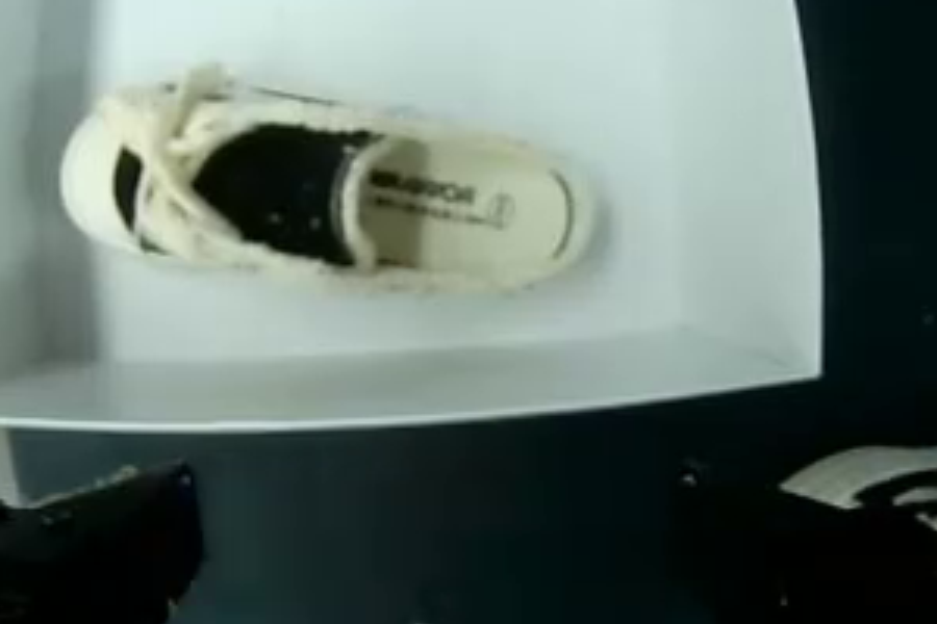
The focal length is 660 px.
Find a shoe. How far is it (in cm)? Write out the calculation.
Location: (204, 170)
Edges: (308, 275), (347, 108)
Size in the image = √((347 − 308)² + (275 − 108)²) = 171 px
Real size ≈ 7.2 cm
Distance from the camera = focal length × real size / size in the image = 660 × 7.2 / 171 = 27.8 cm
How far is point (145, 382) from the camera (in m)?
0.278
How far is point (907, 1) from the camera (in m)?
0.350
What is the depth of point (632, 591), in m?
0.350
